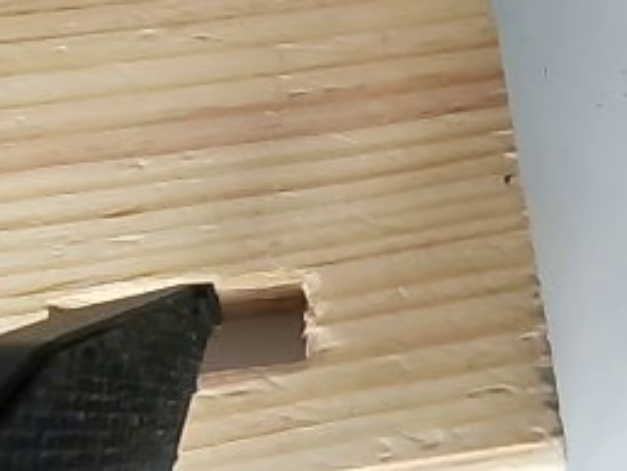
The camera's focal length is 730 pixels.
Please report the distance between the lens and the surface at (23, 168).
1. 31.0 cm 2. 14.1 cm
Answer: 2.
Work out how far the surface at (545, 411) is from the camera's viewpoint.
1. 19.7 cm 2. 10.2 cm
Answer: 2.
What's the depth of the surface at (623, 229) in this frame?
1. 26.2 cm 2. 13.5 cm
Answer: 2.
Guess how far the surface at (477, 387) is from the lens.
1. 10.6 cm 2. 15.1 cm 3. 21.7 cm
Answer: 1.
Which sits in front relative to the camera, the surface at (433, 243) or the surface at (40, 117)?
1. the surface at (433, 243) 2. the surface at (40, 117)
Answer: 1.
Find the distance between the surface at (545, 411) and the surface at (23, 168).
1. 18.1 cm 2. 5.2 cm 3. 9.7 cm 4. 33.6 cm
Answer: 3.
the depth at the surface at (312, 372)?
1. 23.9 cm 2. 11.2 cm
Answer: 2.
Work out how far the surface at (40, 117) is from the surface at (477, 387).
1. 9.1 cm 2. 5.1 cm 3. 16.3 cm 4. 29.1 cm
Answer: 1.
